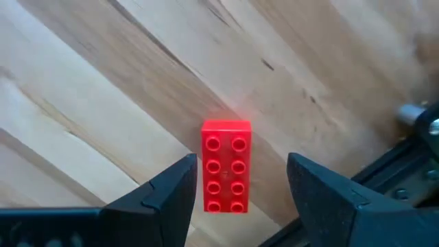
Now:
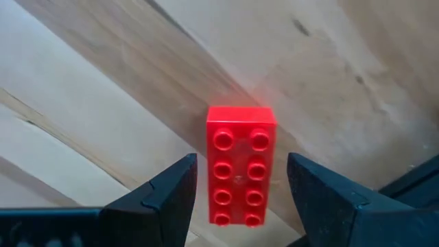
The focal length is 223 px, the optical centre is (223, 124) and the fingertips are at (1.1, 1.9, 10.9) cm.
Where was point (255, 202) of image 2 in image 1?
[238, 191]
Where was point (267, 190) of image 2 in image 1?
[247, 182]
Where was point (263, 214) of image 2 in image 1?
[245, 202]
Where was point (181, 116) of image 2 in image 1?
[183, 127]
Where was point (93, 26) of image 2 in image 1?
[124, 65]
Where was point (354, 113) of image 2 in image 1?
[312, 125]
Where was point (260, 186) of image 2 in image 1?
[241, 179]
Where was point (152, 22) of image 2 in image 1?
[164, 62]
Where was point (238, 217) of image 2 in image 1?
[226, 205]
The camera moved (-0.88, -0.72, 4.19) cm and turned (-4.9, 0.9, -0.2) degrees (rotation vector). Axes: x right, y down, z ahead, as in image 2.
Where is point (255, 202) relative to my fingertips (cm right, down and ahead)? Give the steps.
In image 1: (238, 191)
Lens distortion: small
Without the rotation = (238, 191) rotated by (4.9, -0.9, 0.2) degrees = (234, 171)
Disparity in y = 171 − 202 = -31 px
Pixels from centre = 171 − 124 = 47 px
Depth = (focal length × move down − pixels from centre × move ahead) ÷ disparity = (223 × (-0.72) − 47 × 4.19) ÷ (-31) = (-160.56 − 196.93) ÷ (-31) = -357.49 ÷ (-31) = 11.5 cm
Right of the camera = (x − centre x) × depth ÷ focal length = (255 − 223) × 11.5 ÷ 223 = 1.7 cm
Down from the camera = (y − centre y) × depth ÷ focal length = (202 − 124) × 11.5 ÷ 223 = 4.0 cm
Offset = (right, down, depth) − fingertips = (1.7, 4.0, 11.5) − (1.1, 1.9, 10.9) = (0.6, 2.1, 0.6) cm
Between the fingers? no
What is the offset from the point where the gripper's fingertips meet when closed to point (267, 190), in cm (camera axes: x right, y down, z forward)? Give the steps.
In image 1: (247, 182)
Lens distortion: small
Without the rotation = (247, 182) rotated by (4.9, -0.9, 0.2) degrees = (243, 162)
Disparity in y = 162 − 190 = -28 px
Pixels from centre = 162 − 124 = 38 px
Depth = (focal length × move down − pixels from centre × move ahead) ÷ disparity = (223 × (-0.72) − 38 × 4.19) ÷ (-28) = (-160.56 − 159.22) ÷ (-28) = -319.78 ÷ (-28) = 11.4 cm
Right of the camera = (x − centre x) × depth ÷ focal length = (267 − 223) × 11.4 ÷ 223 = 2.2 cm
Down from the camera = (y − centre y) × depth ÷ focal length = (190 − 124) × 11.4 ÷ 223 = 3.4 cm
Offset = (right, down, depth) − fingertips = (2.2, 3.4, 11.4) − (1.1, 1.9, 10.9) = (1.1, 1.5, 0.5) cm
Between the fingers? maybe
